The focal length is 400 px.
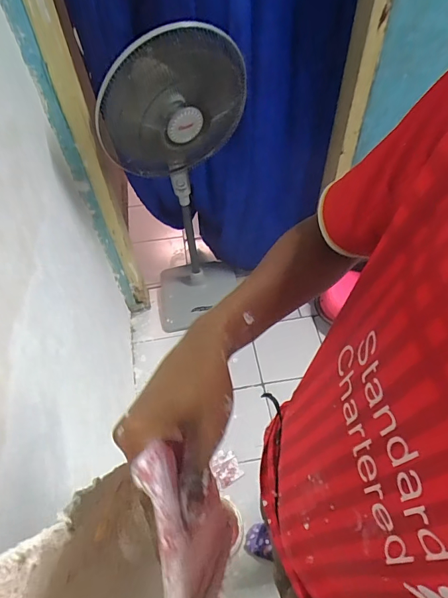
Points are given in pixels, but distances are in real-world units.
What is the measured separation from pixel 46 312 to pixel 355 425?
741 mm

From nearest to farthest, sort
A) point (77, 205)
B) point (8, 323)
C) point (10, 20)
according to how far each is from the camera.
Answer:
point (8, 323), point (10, 20), point (77, 205)

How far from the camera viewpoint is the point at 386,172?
1.010 ft

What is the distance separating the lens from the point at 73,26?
3.385 feet

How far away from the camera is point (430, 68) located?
1304 mm

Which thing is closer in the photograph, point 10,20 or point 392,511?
point 392,511

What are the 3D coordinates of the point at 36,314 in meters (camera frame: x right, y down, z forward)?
(-0.381, 0.032, 0.817)

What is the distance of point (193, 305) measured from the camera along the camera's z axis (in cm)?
183.9

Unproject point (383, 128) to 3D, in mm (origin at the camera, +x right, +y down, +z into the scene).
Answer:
(536, -573, 1383)

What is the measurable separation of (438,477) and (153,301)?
5.656 feet

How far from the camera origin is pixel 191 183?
1.437 m

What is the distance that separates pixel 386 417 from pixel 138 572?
0.247 metres

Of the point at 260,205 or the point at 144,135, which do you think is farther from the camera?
the point at 260,205

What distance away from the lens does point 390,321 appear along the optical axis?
0.292 metres

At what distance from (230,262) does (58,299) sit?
114.9 cm

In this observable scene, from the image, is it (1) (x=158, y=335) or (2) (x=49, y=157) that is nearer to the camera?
(2) (x=49, y=157)

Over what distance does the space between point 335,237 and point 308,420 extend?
19.5cm

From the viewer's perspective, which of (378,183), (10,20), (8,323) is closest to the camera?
(378,183)

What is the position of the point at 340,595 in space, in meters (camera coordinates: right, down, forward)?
(0.114, 0.291, 0.385)

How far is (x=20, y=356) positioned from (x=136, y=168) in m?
0.693

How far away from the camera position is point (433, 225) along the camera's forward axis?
25.9 cm

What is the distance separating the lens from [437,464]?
24.3 centimetres

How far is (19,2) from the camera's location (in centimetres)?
95.7
